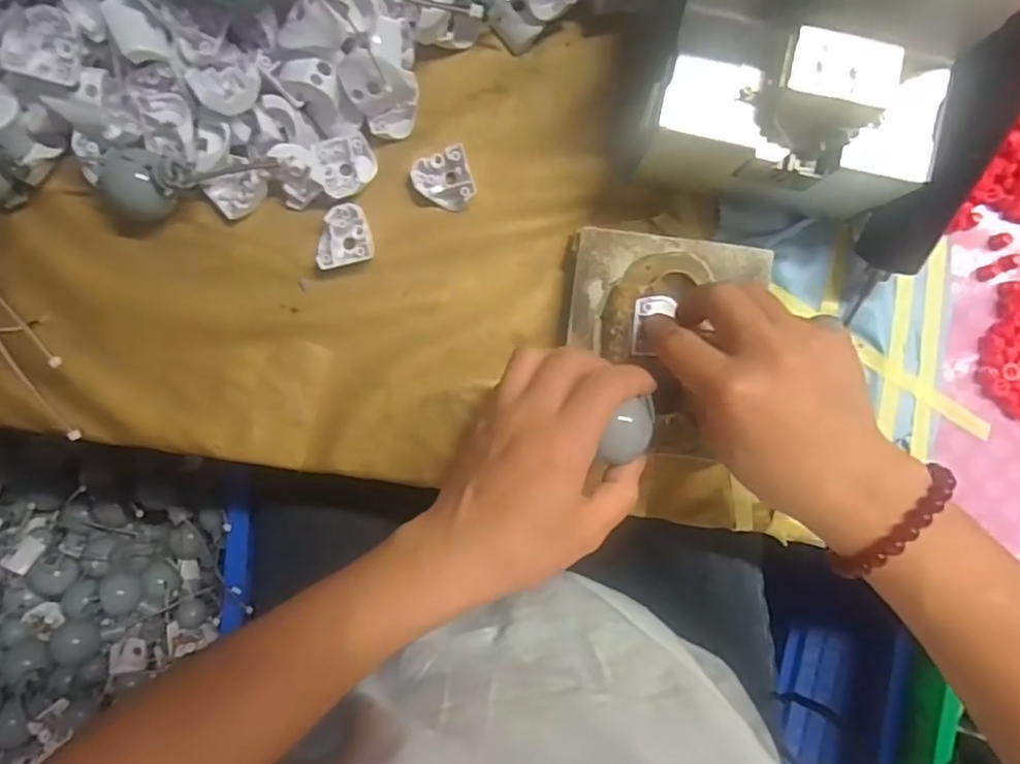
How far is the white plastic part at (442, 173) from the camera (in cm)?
35.6
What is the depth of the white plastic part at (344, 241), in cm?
35.5
